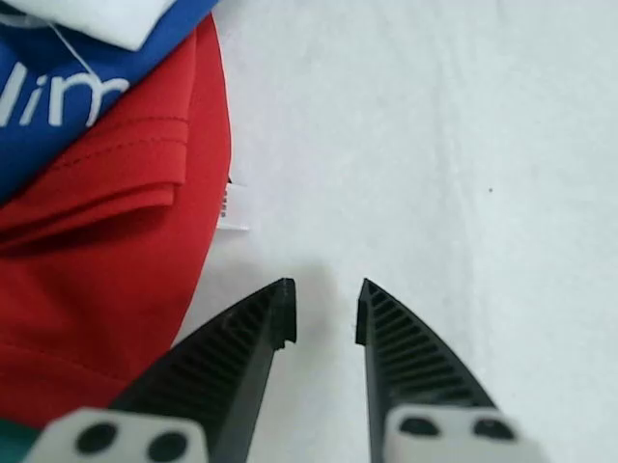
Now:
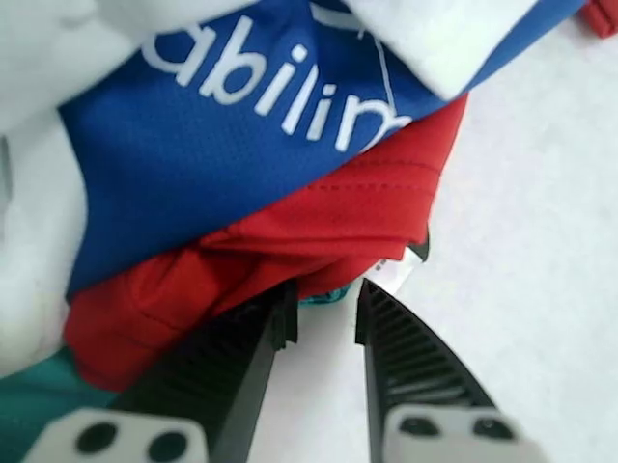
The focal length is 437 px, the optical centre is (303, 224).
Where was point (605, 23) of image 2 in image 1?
out of view
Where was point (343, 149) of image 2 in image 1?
[58, 123]
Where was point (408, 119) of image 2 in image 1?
[123, 81]
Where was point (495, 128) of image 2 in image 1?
[255, 63]
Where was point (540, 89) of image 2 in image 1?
[280, 14]
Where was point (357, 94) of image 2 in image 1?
[60, 74]
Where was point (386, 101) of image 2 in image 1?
[86, 71]
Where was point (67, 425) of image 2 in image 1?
on the gripper
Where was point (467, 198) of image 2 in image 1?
[255, 134]
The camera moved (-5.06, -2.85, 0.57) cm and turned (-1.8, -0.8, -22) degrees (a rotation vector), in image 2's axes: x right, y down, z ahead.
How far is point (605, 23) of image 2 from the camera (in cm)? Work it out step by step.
Same point in image 1: out of view, so can't triangulate
Depth ≈ 13.3 cm
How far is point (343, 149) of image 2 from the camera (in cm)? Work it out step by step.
Same point in image 1: (58, 123)
Lens distortion: small
With the camera's turn undone = (58, 123) rotated by (1.8, 0.8, 22) degrees = (121, 26)
Disparity in x = 121 − 343 = -222 px
Pixels from centre = 121 − 303 = -182 px
Depth = (focal length × move right − pixels from centre × move ahead) / disparity = (437 × (-5.06) − (-182) × 0.57) / (-222) = (-2211.22 − (-103.74)) / (-222) = -2107.48 / (-222) = 9.5 cm
